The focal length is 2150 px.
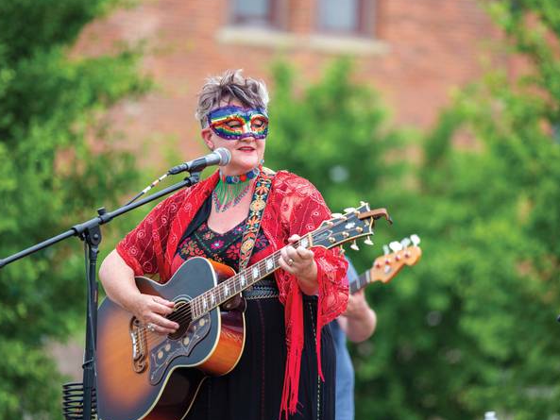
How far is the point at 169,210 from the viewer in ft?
30.3

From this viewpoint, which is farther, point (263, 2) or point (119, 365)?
point (263, 2)

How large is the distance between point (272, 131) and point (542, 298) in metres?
6.85

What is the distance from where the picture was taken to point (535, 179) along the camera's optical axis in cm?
1813

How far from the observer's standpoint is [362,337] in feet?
37.7

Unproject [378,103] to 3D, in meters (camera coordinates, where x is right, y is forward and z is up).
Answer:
(1.16, 25.39, 1.26)

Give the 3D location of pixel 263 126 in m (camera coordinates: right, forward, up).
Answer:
(-0.07, 8.84, 0.34)

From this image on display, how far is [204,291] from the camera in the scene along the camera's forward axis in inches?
337

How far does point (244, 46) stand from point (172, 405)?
65.0 feet

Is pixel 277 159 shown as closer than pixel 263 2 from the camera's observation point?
Yes

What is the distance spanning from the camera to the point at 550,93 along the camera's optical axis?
1809 cm

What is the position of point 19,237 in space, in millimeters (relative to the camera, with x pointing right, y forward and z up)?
(-1867, 15451, -196)

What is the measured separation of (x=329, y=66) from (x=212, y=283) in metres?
17.0

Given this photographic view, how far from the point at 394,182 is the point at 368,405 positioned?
2.75 meters

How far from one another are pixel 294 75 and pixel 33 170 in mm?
10304

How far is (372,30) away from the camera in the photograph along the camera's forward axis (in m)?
29.5

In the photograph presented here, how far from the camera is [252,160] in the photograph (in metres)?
8.72

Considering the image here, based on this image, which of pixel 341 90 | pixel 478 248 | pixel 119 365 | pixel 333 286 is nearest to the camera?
pixel 333 286

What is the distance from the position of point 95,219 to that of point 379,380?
633 inches

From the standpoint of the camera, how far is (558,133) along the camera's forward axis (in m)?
18.4

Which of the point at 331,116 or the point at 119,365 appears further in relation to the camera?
the point at 331,116

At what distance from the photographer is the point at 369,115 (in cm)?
2442

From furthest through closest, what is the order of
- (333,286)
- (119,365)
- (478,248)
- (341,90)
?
(341,90), (478,248), (119,365), (333,286)
